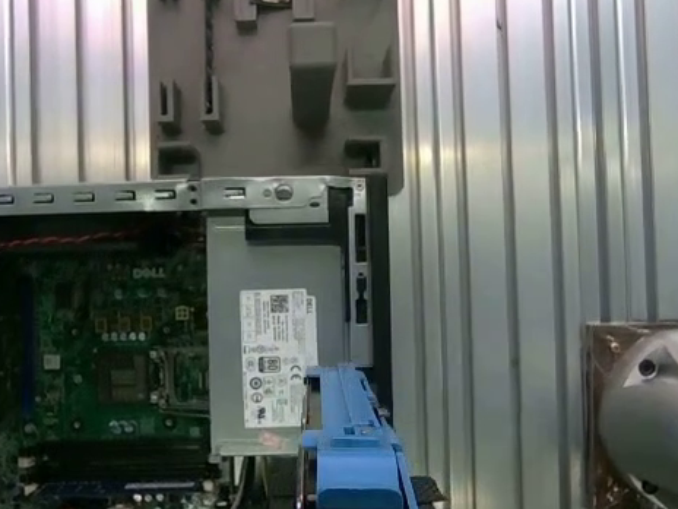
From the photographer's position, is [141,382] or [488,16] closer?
[141,382]

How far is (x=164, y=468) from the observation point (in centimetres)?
44.5

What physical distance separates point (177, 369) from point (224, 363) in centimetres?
15.3

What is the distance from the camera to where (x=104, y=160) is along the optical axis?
48.2 cm

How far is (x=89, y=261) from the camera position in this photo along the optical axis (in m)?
0.461

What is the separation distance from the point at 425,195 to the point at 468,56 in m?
0.124

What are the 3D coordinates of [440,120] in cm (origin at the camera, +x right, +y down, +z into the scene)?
(8.5, -11.2, 49.8)

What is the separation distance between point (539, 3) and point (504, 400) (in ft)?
1.108

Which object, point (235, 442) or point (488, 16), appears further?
point (488, 16)

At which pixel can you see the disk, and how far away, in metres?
[349,455], 0.134 metres

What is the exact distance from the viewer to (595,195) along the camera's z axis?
0.501 metres

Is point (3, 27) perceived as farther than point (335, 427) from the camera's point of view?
Yes

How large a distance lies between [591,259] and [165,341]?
14.20 inches

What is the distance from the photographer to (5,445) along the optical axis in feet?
1.470

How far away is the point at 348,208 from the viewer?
0.321 meters

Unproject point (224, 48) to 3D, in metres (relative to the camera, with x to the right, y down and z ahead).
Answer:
(-0.096, -0.171, 0.484)

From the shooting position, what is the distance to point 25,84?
1.584 feet

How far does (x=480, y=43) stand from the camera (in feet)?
1.651
